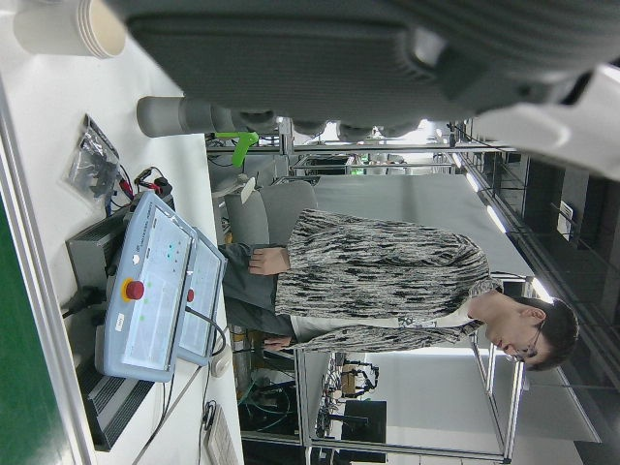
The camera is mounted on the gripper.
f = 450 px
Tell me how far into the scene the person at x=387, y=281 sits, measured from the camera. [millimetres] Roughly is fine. Around 1439 mm.
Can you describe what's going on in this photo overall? The view is turned on its side and shows a workshop or lab, where a person in glasses and a black-and-white patterned jacket stands by a white table. On the table are two light blue control panels with lit screens and red buttons, along with cables and pale cups. Metal framing and bright ceiling lights fill the background.
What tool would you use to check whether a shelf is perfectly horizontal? A spirit level
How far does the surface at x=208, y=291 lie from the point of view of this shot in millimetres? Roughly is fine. Around 1075 mm.
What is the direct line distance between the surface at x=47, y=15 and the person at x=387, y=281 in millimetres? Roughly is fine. Around 1126 mm.
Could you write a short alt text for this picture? Sideways view of a person standing beside a lab table with two touchscreen control panels.
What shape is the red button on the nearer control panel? Round
